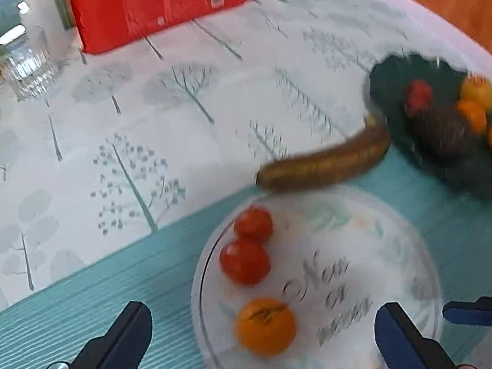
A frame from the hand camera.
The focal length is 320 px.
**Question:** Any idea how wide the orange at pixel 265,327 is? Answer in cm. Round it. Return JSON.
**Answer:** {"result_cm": 4}

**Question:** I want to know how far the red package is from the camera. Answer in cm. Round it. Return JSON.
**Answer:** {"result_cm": 32}

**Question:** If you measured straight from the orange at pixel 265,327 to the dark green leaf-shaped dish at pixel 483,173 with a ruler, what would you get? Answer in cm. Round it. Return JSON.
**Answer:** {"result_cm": 29}

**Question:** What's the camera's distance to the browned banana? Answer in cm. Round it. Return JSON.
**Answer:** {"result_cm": 26}

